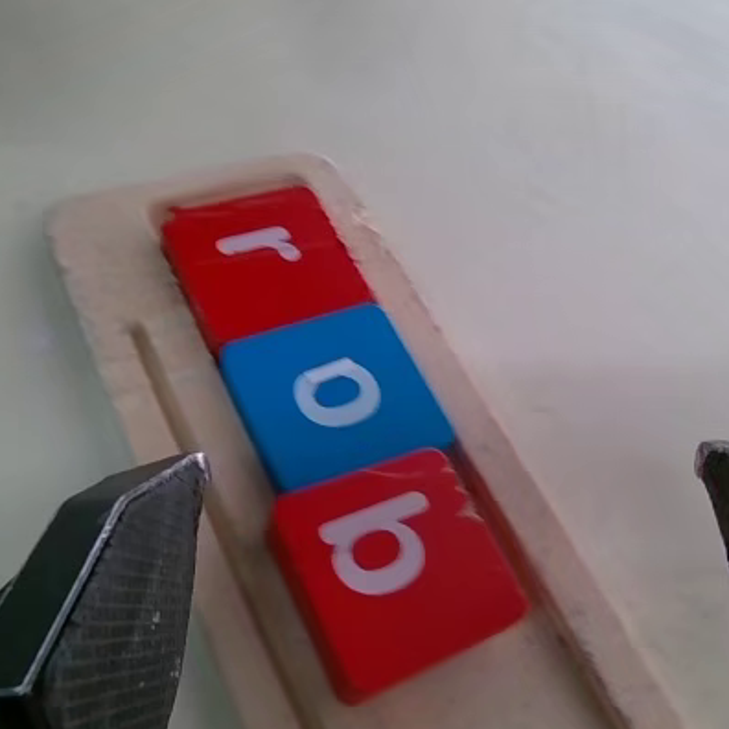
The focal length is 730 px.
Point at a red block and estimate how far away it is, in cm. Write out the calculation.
Pixel: (402, 578)
Edges: (346, 476), (439, 662)
Size in pixels = sqrt((439 - 346)**2 + (662 - 476)**2) = 208 px
Actual size ~ 3.1 cm
Distance = focal length * actual size / size in pixels = 730 * 3.1 / 208 = 10.9 cm
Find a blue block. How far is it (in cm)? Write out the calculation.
Pixel: (332, 396)
Edges: (245, 421), (419, 371)
Size in pixels = sqrt((419 - 245)**2 + (421 - 371)**2) = 181 px
Actual size ~ 3.2 cm
Distance = focal length * actual size / size in pixels = 730 * 3.2 / 181 = 12.9 cm
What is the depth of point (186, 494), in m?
0.093
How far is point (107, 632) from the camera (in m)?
0.068
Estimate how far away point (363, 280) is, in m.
0.140
